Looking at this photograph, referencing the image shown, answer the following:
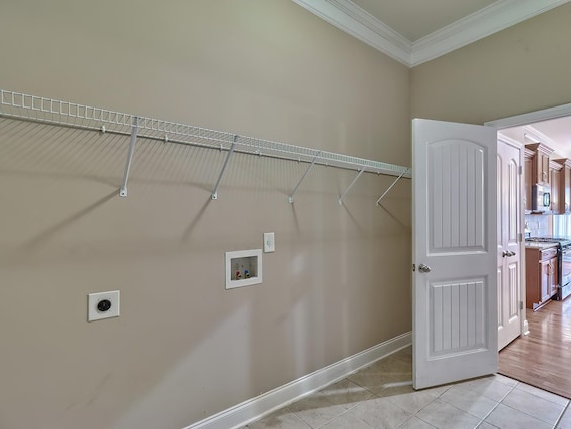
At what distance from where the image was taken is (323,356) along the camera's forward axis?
2.19m

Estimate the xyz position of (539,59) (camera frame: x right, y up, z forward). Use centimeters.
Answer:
(193, 117, 211)

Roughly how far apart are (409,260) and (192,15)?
2.72 metres

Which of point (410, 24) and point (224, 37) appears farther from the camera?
point (410, 24)

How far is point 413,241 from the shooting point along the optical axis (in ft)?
7.04

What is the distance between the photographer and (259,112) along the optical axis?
187 cm

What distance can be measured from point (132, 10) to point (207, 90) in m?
0.48

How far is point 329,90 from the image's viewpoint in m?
2.25

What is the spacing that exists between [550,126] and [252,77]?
5201 mm

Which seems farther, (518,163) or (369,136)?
(518,163)

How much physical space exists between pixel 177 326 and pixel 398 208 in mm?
2199

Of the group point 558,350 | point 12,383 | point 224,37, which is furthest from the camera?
point 558,350

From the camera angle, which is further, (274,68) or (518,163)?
(518,163)

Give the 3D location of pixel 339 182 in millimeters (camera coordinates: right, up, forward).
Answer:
(442, 261, 2295)

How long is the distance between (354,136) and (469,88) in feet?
3.81

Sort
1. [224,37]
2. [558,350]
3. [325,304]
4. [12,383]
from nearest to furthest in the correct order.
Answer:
[12,383]
[224,37]
[325,304]
[558,350]

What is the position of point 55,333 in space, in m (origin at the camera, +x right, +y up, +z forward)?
(-0.99, -0.51, 1.25)

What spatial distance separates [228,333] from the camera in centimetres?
172

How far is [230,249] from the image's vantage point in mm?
1737

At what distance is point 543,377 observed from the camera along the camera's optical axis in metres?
2.25

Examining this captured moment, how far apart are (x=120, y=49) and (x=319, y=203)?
58.8 inches

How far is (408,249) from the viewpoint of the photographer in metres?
2.87

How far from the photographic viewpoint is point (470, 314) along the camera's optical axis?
2.27 metres
